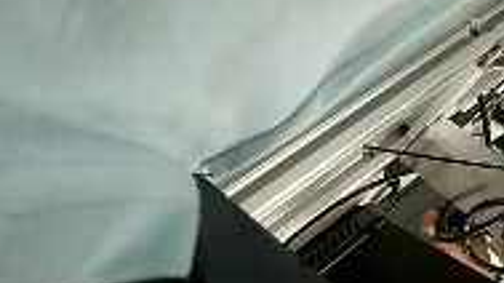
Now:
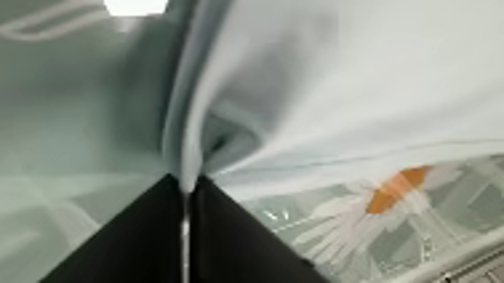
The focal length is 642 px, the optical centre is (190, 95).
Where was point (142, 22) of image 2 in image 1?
out of view
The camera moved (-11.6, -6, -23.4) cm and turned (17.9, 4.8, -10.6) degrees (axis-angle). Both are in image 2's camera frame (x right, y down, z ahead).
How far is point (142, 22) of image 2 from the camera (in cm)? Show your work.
Same point in image 1: out of view, so can't triangulate
Estimated depth ≈ 12.7 cm
